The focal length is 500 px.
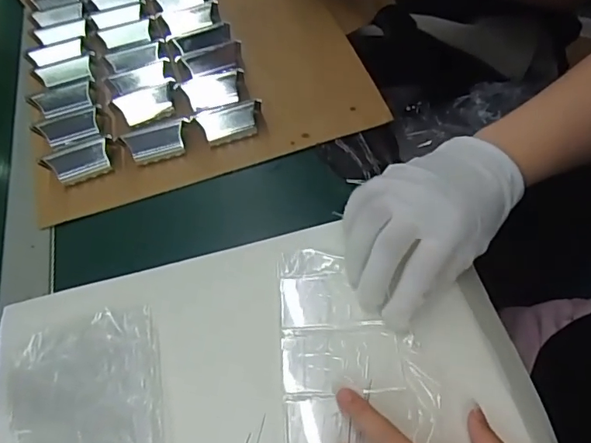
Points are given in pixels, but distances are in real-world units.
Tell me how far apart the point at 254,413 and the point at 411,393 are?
10.4 cm

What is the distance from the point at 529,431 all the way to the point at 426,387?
0.223ft

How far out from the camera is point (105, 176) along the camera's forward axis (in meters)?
0.457

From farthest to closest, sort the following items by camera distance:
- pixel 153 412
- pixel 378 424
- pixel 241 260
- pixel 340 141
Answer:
pixel 340 141
pixel 241 260
pixel 153 412
pixel 378 424

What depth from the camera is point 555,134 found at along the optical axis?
1.232 ft

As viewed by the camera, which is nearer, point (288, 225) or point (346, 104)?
point (288, 225)

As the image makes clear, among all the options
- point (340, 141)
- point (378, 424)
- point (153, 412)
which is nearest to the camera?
point (378, 424)

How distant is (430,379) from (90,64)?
1.500 ft

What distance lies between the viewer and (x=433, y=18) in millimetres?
706

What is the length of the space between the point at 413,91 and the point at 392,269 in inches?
15.22

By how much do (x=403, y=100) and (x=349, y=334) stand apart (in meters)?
0.399

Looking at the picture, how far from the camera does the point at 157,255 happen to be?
1.336ft

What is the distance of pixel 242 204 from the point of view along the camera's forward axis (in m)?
0.429

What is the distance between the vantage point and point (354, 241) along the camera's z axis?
350 millimetres

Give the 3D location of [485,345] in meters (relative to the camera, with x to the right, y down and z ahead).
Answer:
(0.133, 0.087, 0.349)

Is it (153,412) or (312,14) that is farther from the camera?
(312,14)

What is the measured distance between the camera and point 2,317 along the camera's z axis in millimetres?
390

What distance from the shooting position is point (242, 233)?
41.0 cm

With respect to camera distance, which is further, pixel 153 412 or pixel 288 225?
pixel 288 225

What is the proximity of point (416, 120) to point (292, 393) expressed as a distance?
15.59 inches

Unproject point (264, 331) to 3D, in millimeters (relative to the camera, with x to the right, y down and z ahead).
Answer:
(-23, 79, 358)

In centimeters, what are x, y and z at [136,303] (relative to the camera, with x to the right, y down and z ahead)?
(-12.1, 6.3, 38.1)

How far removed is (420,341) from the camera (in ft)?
1.131
